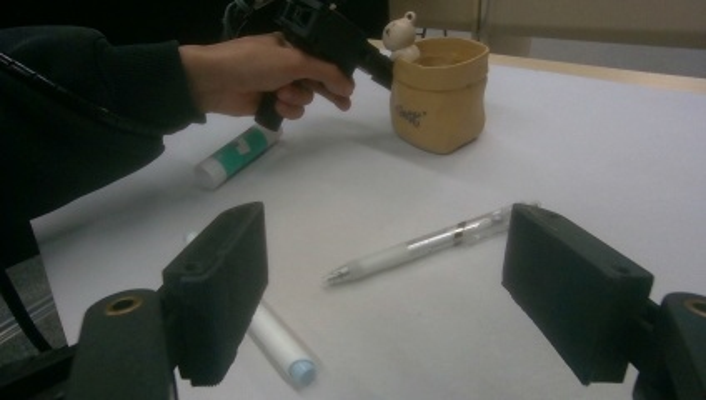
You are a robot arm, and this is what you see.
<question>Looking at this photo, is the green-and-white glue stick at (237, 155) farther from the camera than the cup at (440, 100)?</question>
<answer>yes</answer>
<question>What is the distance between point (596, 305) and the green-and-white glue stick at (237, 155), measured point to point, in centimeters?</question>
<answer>31.0 centimeters</answer>
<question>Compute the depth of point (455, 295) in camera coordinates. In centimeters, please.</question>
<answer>20.1 centimeters</answer>
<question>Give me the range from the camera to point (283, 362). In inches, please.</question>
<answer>7.0 inches</answer>
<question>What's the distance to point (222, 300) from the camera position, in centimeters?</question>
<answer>6.9 centimeters</answer>
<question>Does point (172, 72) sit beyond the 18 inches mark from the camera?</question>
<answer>no</answer>
